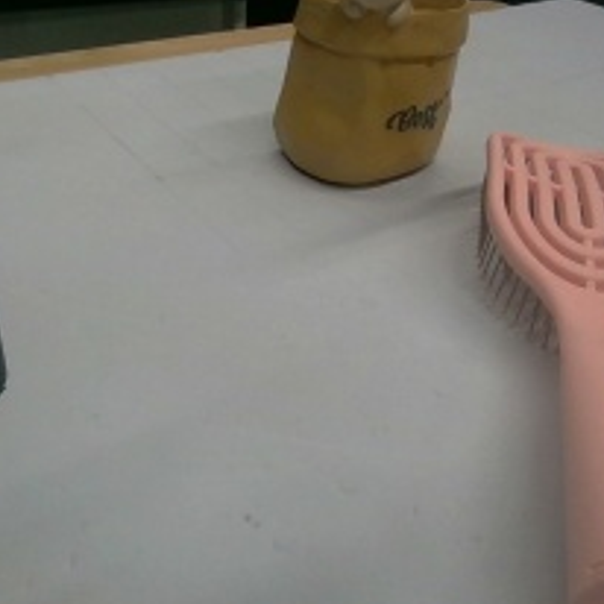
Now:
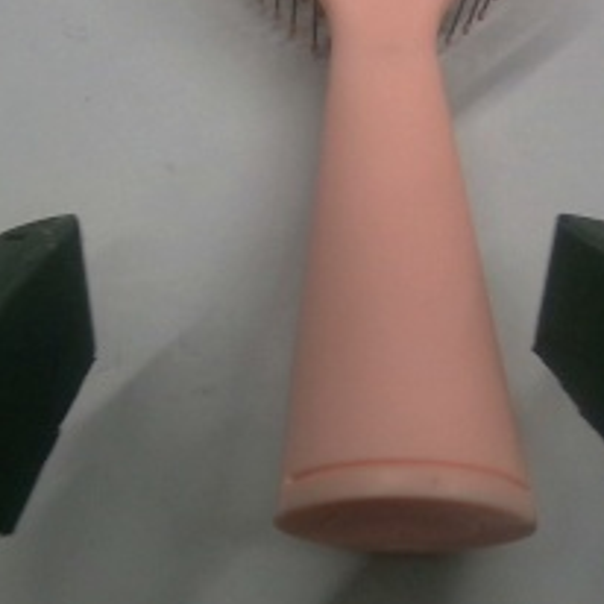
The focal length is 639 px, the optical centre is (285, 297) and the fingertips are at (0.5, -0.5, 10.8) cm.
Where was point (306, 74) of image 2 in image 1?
[523, 351]
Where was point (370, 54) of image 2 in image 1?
[590, 343]
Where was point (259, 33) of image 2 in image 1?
[489, 320]
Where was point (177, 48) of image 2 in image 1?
[435, 320]
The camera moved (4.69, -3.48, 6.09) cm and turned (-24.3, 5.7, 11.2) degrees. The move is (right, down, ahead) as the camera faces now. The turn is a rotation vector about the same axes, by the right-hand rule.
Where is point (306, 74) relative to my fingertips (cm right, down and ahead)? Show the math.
Same point in image 1: (523, 351)
Lens distortion: small
With the camera's turn undone = (523, 351) rotated by (24.3, -5.7, -11.2) degrees = (445, 31)
Disparity in x = 445 − 306 = 139 px
Pixels from centre = 445 − 285 = 160 px
Depth = (focal length × move right − pixels from centre × move ahead) / disparity = (639 × 4.69 − 160 × 6.09) / 139 = (2996.91 − 974.4) / 139 = 2022.51 / 139 = 14.6 cm
Right of the camera = (x − centre x) × depth / focal length = (306 − 285) × 14.6 / 639 = 0.5 cm
Down from the camera = (y − centre y) × depth / focal length = (74 − 297) × 14.6 / 639 = -5.1 cm
Offset = (right, down, depth) − fingertips = (0.5, -5.1, 14.6) − (0.5, -0.5, 10.8) = (0.0, -4.6, 3.8) cm
Between the fingers? no
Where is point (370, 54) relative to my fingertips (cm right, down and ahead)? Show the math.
Same point in image 1: (590, 343)
Lens distortion: small
With the camera's turn undone = (590, 343) rotated by (24.3, -5.7, -11.2) degrees = (512, 9)
Disparity in x = 512 − 370 = 142 px
Pixels from centre = 512 − 285 = 227 px
Depth = (focal length × move right − pixels from centre × move ahead) / disparity = (639 × 4.69 − 227 × 6.09) / 142 = (2996.91 − 1382.43) / 142 = 1614.48 / 142 = 11.4 cm
Right of the camera = (x − centre x) × depth / focal length = (370 − 285) × 11.4 / 639 = 1.5 cm
Down from the camera = (y − centre y) × depth / focal length = (54 − 297) × 11.4 / 639 = -4.3 cm
Offset = (right, down, depth) − fingertips = (1.5, -4.3, 11.4) − (0.5, -0.5, 10.8) = (1.0, -3.8, 0.6) cm
Between the fingers? no
